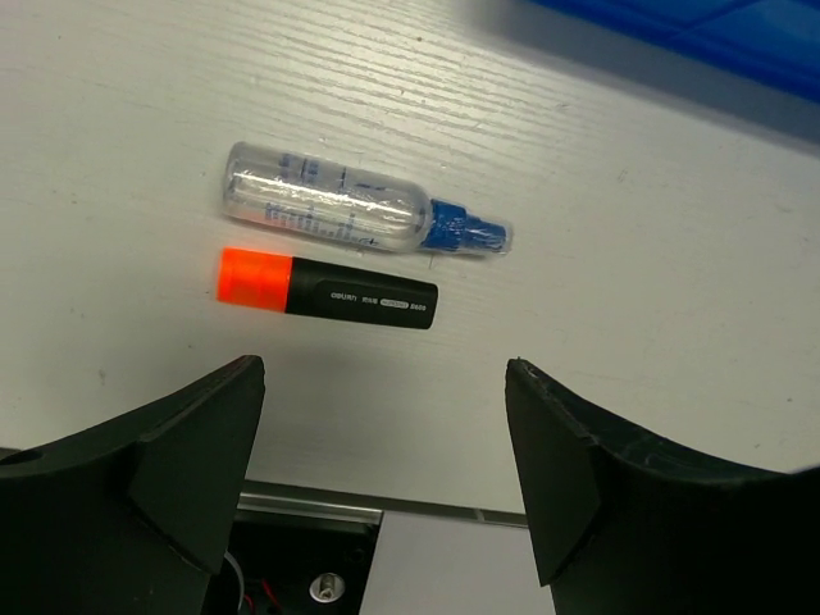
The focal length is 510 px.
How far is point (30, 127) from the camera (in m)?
0.216
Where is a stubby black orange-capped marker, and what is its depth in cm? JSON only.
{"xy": [277, 282], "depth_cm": 23.3}
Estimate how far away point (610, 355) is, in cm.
28.5
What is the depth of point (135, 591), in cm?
8.1
